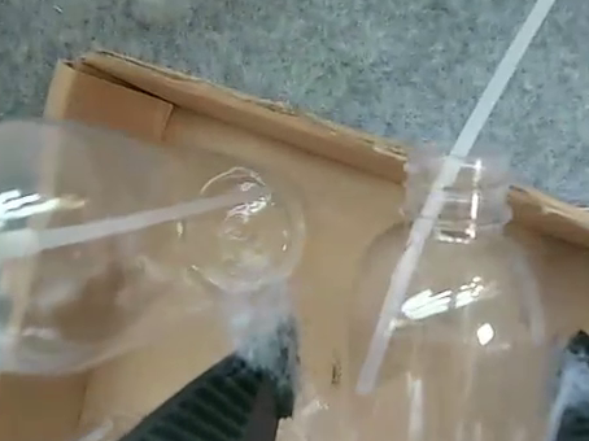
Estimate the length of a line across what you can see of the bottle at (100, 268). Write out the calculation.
Physical size ≈ 4.2 cm
Endpoints: (100, 130), (100, 361)
Size in the image = 361 − 130 = 231 px
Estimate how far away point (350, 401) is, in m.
0.16
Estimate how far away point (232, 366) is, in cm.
11.7
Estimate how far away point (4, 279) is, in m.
0.08
